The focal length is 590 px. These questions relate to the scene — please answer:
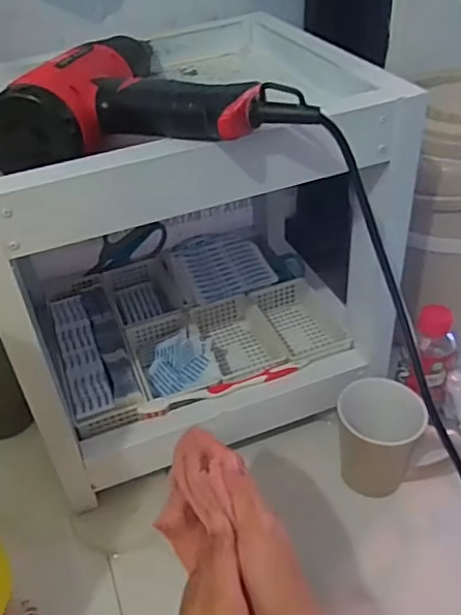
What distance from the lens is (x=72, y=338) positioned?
2.181 feet

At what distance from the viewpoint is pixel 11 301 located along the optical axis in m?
0.424

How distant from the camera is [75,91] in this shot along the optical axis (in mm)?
422

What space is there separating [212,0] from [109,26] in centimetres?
12.1

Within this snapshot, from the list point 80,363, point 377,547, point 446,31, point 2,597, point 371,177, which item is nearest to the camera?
point 2,597

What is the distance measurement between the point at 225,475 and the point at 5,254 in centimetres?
21.2

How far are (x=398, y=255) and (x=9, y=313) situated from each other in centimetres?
33.8

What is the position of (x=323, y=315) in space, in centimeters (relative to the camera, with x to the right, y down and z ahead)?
(10.9, 1.0, 71.2)

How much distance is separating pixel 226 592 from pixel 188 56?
21.42 inches

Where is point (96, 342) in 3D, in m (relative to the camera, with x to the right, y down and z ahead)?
(-0.150, 0.039, 0.657)

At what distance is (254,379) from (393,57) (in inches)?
16.71

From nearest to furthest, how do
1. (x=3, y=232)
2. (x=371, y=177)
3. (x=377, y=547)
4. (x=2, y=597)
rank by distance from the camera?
(x=3, y=232) → (x=2, y=597) → (x=371, y=177) → (x=377, y=547)

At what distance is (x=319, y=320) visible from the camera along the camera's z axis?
27.99 inches

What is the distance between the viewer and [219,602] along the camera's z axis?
0.331 metres

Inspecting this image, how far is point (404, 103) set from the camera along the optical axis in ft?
1.492

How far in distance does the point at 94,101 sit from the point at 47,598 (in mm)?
440

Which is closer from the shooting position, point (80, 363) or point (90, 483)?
point (90, 483)

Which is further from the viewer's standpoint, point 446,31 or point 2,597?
point 446,31

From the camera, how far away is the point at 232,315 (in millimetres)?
708

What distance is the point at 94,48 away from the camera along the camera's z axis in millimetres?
489

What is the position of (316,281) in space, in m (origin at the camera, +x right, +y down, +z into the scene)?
(0.106, -0.032, 0.737)

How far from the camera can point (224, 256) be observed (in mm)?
743
